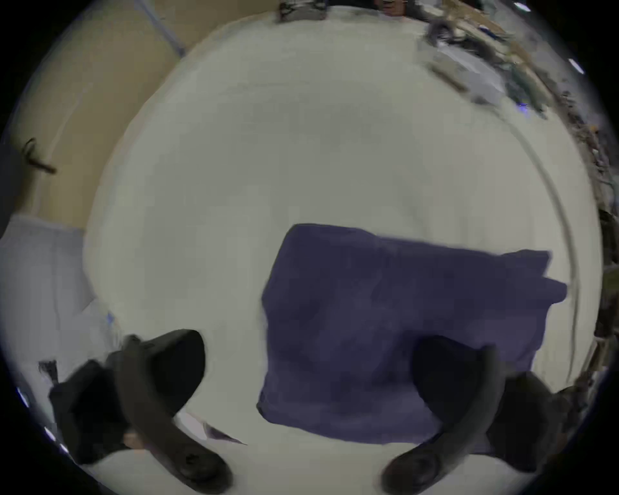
the spot at <310, 166> camera depth: 20 centimeters
the spot at <312, 111> camera depth: 22 centimeters
the spot at <224, 175> ↔ the spot at <312, 111> distance: 16 centimeters
